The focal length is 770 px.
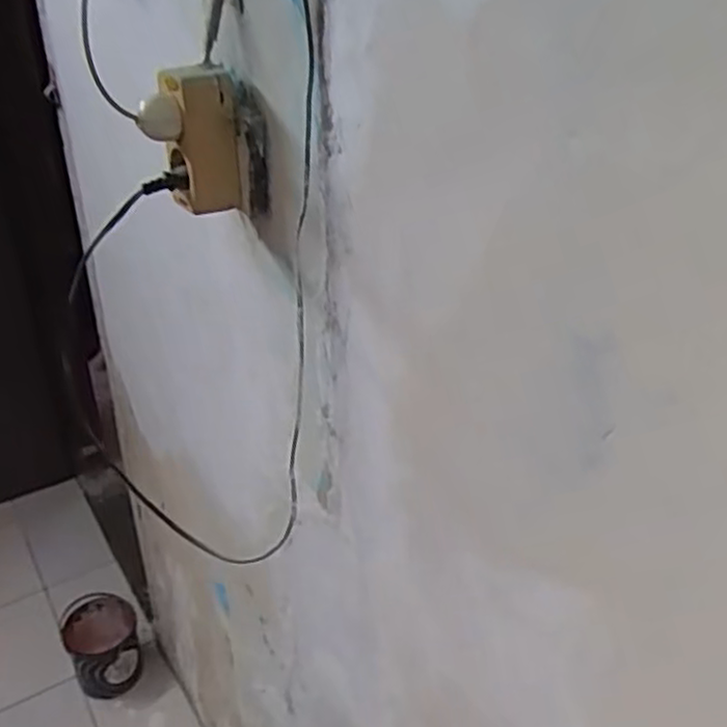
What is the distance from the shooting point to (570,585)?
443 mm

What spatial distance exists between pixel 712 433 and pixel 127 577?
189.8cm

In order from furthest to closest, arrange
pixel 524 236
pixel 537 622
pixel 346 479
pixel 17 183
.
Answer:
pixel 17 183
pixel 346 479
pixel 537 622
pixel 524 236

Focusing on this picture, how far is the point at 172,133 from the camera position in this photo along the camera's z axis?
1.894 ft

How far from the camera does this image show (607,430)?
1.262 ft

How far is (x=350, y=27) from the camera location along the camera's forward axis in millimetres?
466

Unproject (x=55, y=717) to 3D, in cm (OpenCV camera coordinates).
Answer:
(-67.0, 76.9, 166.7)

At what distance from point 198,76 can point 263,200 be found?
0.102 m

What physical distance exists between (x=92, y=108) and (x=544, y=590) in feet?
2.966

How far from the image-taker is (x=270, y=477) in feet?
2.739

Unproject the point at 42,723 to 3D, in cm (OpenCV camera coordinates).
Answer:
(-69.3, 77.6, 165.2)

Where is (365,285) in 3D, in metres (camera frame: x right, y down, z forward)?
(0.001, -0.055, 0.538)

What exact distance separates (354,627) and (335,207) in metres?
0.432

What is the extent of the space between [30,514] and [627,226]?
210.4cm

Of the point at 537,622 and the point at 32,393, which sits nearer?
the point at 537,622

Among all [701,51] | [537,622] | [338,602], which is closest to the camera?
[701,51]

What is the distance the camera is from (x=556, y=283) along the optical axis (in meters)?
0.381

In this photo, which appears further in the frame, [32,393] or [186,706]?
[32,393]

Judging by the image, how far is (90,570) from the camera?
2001 millimetres

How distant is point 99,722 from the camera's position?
5.429 feet

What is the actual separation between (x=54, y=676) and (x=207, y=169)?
1.539 metres

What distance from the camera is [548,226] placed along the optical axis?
1.212ft

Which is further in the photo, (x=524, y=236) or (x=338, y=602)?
(x=338, y=602)
